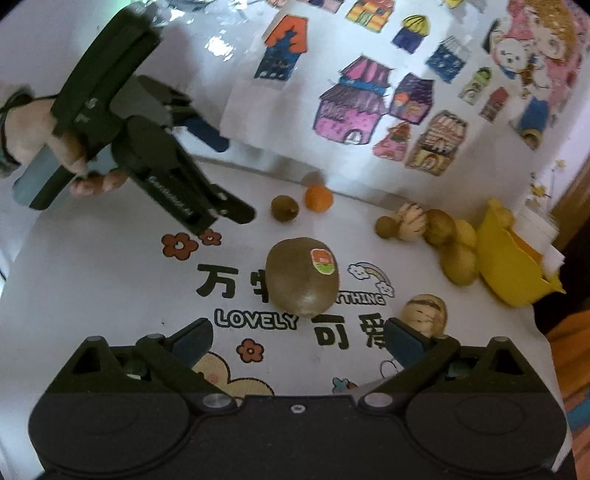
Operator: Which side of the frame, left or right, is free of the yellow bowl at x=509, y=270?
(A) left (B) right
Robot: (A) left
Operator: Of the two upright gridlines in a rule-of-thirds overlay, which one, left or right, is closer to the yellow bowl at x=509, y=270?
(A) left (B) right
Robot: (B) right
